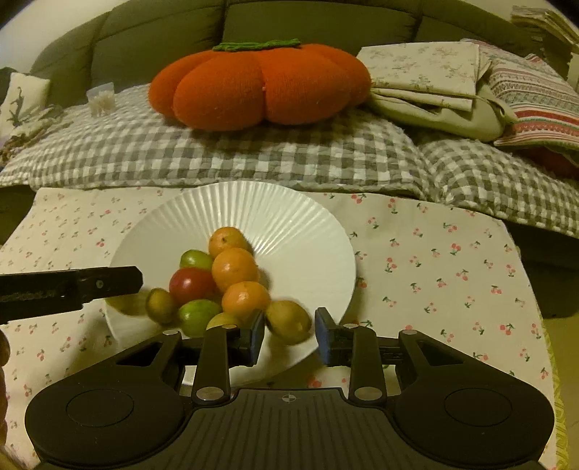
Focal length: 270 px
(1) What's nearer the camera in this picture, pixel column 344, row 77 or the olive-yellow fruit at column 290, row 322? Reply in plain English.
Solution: The olive-yellow fruit at column 290, row 322 is the nearer one.
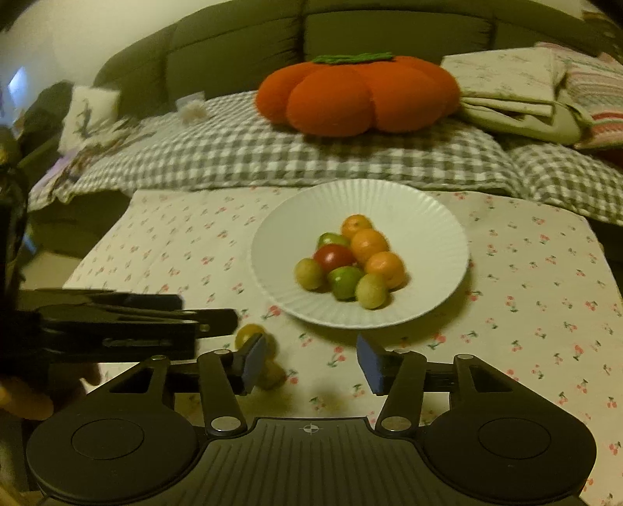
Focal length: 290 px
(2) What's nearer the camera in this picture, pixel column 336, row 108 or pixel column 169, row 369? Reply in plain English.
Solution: Pixel column 169, row 369 is the nearer one.
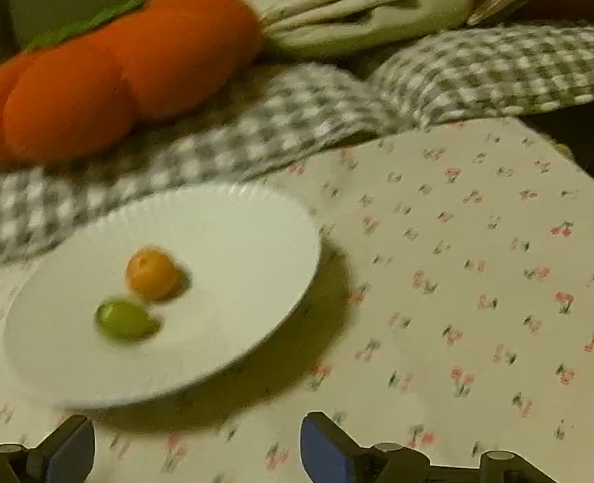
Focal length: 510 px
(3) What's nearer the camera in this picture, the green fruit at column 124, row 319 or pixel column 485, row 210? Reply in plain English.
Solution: The green fruit at column 124, row 319 is the nearer one.
